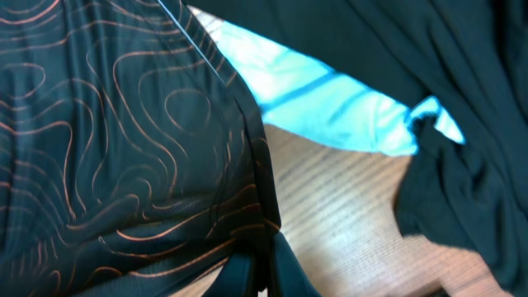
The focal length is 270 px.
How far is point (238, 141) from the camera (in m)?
0.25
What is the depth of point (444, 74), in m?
0.21
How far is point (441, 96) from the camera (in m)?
0.21
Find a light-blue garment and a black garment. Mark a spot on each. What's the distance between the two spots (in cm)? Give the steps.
Light-blue garment: at (314, 101), depth ≈ 24.2 cm
Black garment: at (442, 48), depth ≈ 20.1 cm
Offset in the image plane ≈ 9.6 cm
Depth offset = 24.2 − 20.1 = 4.1 cm
Straight-line distance = √(offset in the image plane² + depth offset²) = √(9.6² + 4.1²) = 10.4 cm
